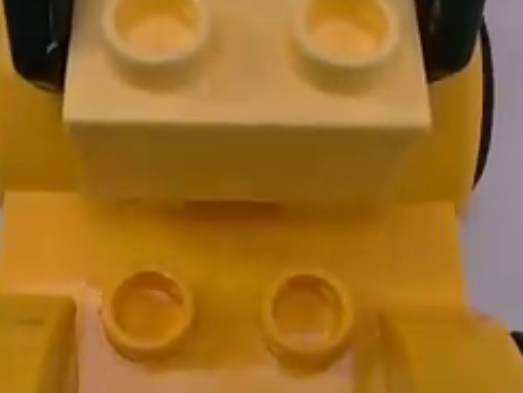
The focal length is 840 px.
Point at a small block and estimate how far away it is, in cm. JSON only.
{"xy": [244, 75], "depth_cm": 7.5}
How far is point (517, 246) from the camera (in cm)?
12.0
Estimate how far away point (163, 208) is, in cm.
9.5
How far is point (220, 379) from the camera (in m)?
0.086
